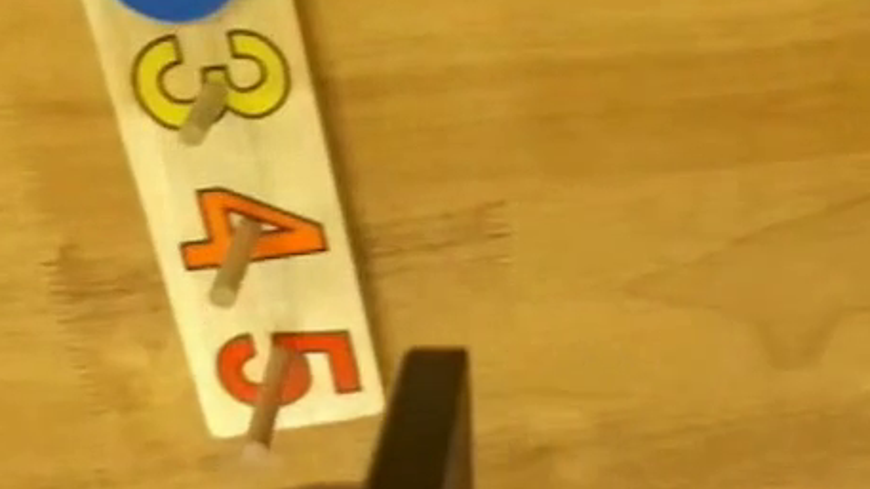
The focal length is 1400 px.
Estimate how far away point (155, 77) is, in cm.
38.0
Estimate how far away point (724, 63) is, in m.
0.393
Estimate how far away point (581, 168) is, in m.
0.403
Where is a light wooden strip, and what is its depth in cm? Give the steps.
Location: (276, 160)
Opposite edges: (104, 73), (300, 19)
Size in pixels = √((300 - 104)² + (73 - 19)²) = 203 px
Real size ≈ 5.6 cm
Distance from the camera = focal length × real size / size in pixels = 1400 × 5.6 / 203 = 38.6 cm
